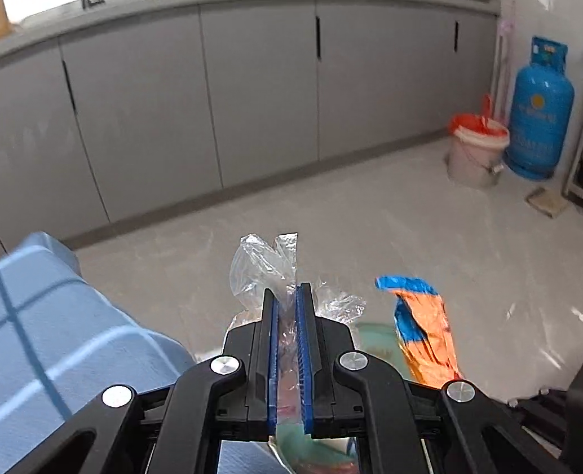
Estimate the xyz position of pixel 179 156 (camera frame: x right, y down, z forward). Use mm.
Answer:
(-366, -258, 1073)

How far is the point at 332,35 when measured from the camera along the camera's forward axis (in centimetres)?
107.1

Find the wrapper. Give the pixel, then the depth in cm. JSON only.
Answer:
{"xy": [424, 325], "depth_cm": 23.7}

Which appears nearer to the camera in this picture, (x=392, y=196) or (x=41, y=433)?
(x=41, y=433)

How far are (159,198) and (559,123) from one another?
165.9cm

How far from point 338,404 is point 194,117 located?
1.081 meters

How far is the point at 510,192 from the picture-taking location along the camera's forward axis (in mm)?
1287

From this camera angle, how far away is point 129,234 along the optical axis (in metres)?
1.152

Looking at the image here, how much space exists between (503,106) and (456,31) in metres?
0.531

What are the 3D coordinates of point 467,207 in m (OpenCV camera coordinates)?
(0.678, -0.103, 1.218)

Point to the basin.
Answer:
(314, 460)

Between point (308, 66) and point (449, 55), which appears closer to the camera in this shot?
point (308, 66)

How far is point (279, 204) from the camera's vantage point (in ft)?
4.158

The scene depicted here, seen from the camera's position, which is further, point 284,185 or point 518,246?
point 284,185

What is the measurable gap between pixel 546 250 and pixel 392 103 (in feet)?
2.848

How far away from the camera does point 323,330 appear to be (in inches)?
3.95

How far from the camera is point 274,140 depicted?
1212mm

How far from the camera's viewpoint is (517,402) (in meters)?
0.188

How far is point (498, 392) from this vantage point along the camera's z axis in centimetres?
65.3
